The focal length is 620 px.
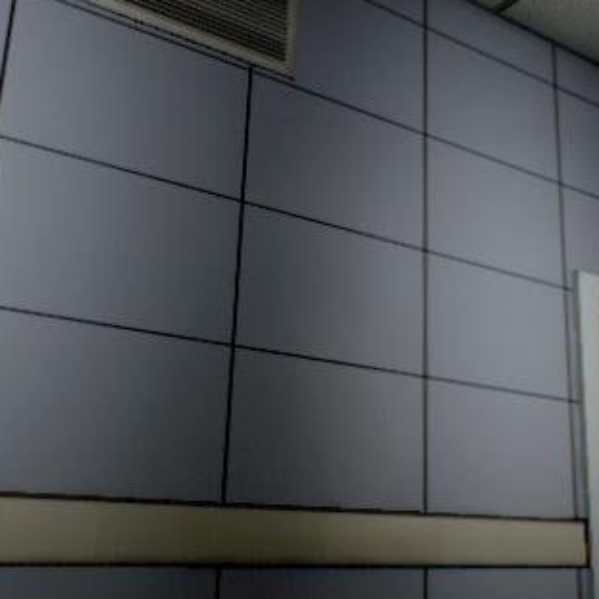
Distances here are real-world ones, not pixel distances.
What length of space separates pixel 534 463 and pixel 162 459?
161cm

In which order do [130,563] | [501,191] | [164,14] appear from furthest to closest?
1. [501,191]
2. [164,14]
3. [130,563]

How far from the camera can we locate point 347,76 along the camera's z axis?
96.6 inches

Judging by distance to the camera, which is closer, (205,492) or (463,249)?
(205,492)

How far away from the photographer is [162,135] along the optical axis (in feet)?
6.34

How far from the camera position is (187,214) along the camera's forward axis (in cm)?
194

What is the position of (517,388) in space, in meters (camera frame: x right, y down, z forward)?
(0.83, 0.36, 2.69)

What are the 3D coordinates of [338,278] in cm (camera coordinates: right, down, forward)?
(12, -7, 225)

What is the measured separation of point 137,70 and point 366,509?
1602 mm

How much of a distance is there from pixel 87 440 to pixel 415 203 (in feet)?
5.13

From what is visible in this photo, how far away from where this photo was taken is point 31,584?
147 centimetres

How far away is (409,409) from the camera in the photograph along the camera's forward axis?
234cm

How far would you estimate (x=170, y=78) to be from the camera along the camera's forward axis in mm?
1985

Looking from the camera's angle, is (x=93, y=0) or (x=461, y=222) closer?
(x=93, y=0)

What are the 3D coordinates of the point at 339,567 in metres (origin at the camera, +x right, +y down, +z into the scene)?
(0.11, 0.84, 1.98)

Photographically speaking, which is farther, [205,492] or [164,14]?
[164,14]

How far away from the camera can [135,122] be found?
1883 mm

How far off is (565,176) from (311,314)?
5.35 feet

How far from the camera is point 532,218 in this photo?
2.95 metres

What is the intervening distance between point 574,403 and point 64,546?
223 cm

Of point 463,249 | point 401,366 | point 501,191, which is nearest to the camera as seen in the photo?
point 401,366

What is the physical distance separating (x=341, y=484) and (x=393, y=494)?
0.74 ft

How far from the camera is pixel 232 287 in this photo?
199 centimetres
